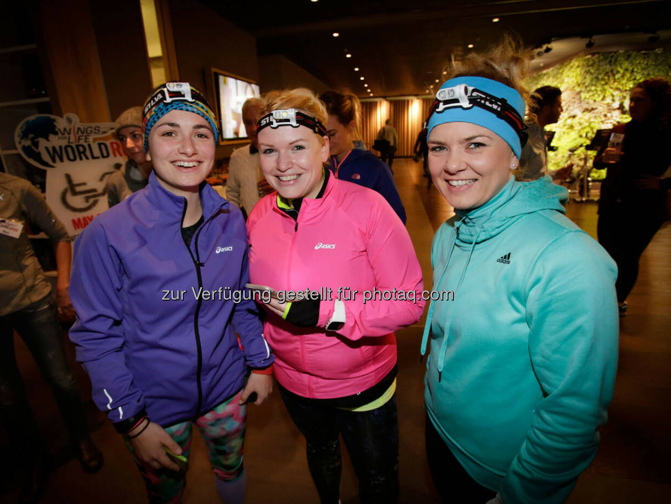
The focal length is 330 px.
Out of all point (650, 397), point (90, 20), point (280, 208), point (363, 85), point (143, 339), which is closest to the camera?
point (143, 339)

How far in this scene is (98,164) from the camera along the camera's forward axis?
2.99 meters

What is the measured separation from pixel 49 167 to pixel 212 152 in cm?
258

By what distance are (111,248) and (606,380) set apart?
1420mm

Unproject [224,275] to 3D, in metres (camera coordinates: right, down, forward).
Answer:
(-0.43, 0.09, 1.24)

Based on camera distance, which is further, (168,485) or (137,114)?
(137,114)

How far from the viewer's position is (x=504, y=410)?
3.16 feet

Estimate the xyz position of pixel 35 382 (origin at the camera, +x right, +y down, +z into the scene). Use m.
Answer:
(-2.58, 1.12, 2.69)

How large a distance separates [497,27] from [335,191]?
8935mm

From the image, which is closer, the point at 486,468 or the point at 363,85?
the point at 486,468

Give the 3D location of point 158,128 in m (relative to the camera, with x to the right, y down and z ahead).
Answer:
(-0.63, -0.44, 1.13)

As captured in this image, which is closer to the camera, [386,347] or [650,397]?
[386,347]

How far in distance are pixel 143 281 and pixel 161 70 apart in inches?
194

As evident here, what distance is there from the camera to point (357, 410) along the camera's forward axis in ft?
4.33

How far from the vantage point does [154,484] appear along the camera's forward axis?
3.98ft

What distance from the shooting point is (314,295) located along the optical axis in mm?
1177

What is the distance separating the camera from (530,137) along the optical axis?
2640 mm

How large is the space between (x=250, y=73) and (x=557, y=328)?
8257mm

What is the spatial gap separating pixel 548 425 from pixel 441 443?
46 centimetres

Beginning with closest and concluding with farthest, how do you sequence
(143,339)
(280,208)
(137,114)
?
(143,339) → (280,208) → (137,114)

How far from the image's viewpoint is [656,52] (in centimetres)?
906

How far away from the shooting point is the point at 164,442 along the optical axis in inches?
44.2

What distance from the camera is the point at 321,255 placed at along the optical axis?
1.21 metres
